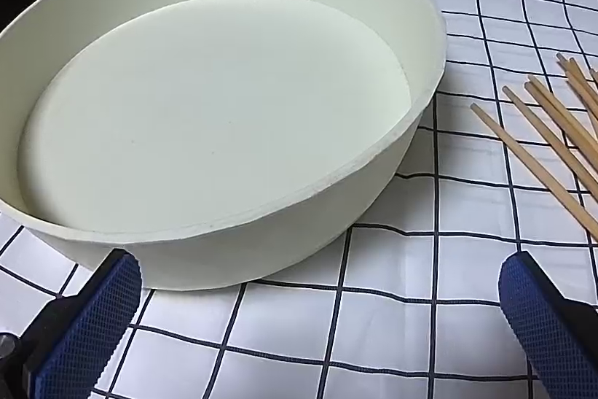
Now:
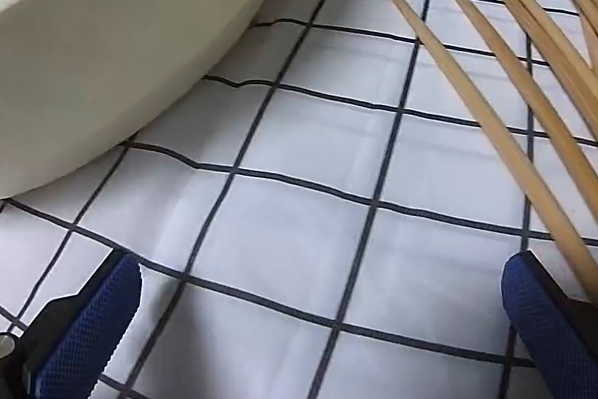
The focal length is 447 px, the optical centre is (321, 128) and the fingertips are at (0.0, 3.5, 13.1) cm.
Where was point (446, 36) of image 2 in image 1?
[518, 135]
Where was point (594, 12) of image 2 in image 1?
[595, 106]
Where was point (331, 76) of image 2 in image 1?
[465, 169]
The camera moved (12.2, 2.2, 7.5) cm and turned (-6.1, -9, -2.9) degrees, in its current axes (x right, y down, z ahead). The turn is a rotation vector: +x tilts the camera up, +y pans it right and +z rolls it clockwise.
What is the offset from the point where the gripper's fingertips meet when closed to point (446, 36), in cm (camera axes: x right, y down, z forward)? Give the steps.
Match in image 1: (518, 135)
Lens distortion: too large to triangulate
Depth ≈ 17.9 cm
Right of the camera ≈ 5.3 cm
Down from the camera ≈ -3.8 cm
Offset = (right, down, depth) - fingertips = (5.3, -3.8, 17.9) - (0.0, 3.5, 13.1) = (5.3, -7.3, 4.8) cm
Between the fingers? no
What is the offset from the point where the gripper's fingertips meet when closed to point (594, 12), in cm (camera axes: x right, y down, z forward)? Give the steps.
Match in image 1: (595, 106)
Lens distortion: too large to triangulate
Depth ≈ 17.0 cm
Right of the camera ≈ 12.4 cm
Down from the camera ≈ -5.3 cm
Offset = (right, down, depth) - fingertips = (12.4, -5.3, 17.0) - (0.0, 3.5, 13.1) = (12.4, -8.8, 3.9) cm
Between the fingers? no
